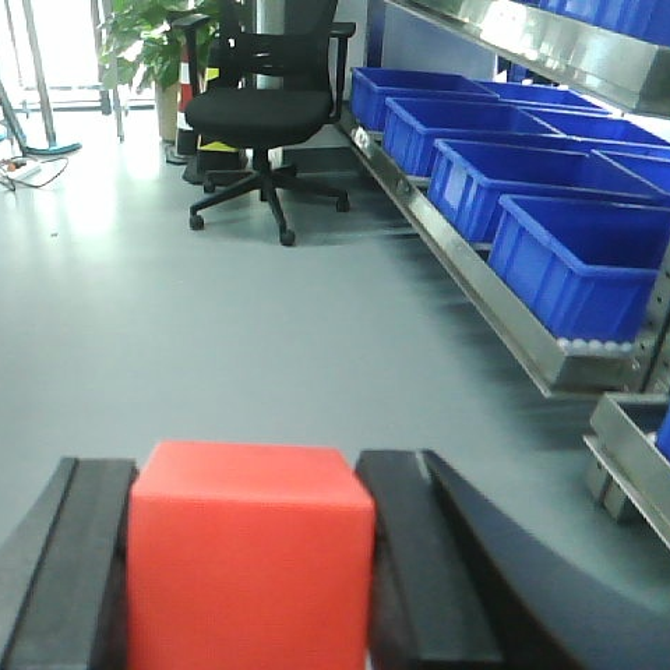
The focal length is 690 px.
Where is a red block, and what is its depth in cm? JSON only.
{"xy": [249, 536], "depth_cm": 8.9}
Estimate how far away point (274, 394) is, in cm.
175.2
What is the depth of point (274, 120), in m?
2.284
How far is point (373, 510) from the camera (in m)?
0.092
